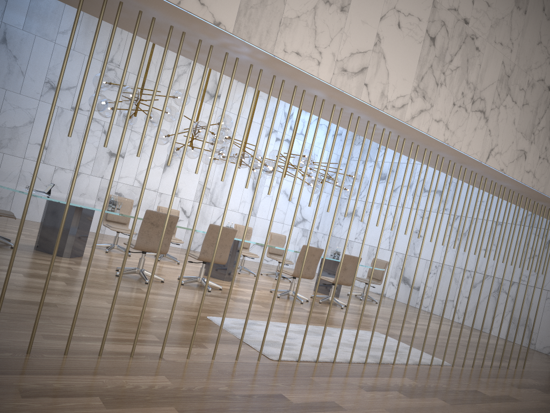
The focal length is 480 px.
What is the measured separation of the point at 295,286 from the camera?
10354 millimetres

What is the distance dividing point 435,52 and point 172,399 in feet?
13.1

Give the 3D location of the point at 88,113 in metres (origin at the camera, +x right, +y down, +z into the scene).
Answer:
(-4.11, -2.05, 10.53)

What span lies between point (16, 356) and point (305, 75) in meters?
2.97

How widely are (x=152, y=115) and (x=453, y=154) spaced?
502cm

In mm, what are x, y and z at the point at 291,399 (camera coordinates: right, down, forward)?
(126, 1438, 3548)

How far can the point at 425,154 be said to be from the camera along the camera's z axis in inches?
208

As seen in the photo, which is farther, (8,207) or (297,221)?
(297,221)

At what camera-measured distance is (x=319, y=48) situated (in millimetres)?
3929

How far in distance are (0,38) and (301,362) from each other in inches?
349

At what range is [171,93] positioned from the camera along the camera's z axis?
1155 centimetres

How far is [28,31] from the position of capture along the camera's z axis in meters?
9.67

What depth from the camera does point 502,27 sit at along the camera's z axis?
5393 mm

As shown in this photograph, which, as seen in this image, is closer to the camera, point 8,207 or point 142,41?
point 8,207

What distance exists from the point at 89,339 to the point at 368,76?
324 cm

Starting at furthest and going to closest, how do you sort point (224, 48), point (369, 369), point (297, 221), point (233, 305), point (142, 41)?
point (297, 221) → point (142, 41) → point (233, 305) → point (369, 369) → point (224, 48)

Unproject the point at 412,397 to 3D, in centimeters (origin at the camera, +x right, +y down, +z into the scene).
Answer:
(126, 175, 437)

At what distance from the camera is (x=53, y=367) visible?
3061 mm

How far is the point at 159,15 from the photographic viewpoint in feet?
11.4

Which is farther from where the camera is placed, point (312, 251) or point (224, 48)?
point (312, 251)

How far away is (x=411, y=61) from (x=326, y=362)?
3.09 meters

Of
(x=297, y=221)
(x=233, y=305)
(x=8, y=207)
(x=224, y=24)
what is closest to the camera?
(x=224, y=24)

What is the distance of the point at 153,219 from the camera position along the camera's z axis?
6.54 meters
